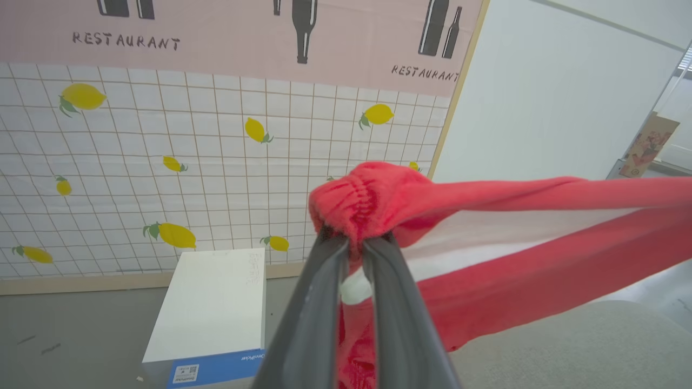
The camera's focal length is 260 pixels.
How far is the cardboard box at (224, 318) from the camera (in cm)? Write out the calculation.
True size ≈ 22.9 cm
Edges: (157, 318), (264, 318)
Size in pixels = 264 − 157 = 107 px
Distance from the camera = focal length × true size / size in pixels = 260 × 22.9 / 107 = 55.6 cm
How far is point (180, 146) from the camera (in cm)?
55.4
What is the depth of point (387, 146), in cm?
67.4
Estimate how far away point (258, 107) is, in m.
0.551
